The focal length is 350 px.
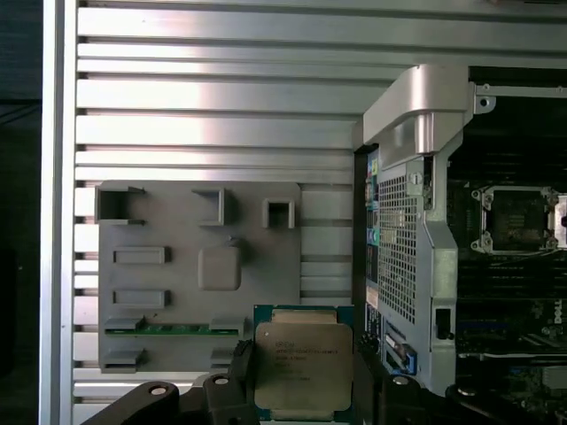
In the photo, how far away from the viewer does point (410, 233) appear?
260 millimetres

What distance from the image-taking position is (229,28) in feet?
1.272

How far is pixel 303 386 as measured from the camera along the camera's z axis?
0.498 feet

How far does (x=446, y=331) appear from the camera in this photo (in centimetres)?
22.5

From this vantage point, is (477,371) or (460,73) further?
(477,371)

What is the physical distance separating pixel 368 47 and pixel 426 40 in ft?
0.222

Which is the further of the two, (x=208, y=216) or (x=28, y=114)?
(x=28, y=114)

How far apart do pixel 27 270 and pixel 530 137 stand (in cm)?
143.6

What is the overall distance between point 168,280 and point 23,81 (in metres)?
1.261

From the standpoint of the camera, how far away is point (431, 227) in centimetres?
23.5

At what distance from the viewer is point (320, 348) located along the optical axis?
152 mm

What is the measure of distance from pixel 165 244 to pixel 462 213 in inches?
12.74

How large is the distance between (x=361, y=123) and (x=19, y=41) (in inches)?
55.69

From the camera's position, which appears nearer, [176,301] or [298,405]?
[298,405]

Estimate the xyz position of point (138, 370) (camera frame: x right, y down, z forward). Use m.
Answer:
(-0.156, 0.166, 0.378)

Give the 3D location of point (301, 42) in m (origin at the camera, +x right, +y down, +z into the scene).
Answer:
(0.022, -0.195, 0.390)

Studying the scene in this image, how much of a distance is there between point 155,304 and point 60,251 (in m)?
0.127

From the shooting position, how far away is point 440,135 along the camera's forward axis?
227 mm

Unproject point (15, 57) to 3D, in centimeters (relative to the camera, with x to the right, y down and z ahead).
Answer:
(-93.0, -55.9, 121.0)

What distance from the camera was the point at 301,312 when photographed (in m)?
0.164

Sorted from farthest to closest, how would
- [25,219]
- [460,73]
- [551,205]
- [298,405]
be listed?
1. [25,219]
2. [551,205]
3. [460,73]
4. [298,405]

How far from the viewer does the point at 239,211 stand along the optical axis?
38.4cm

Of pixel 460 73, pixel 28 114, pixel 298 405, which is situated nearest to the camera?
pixel 298 405
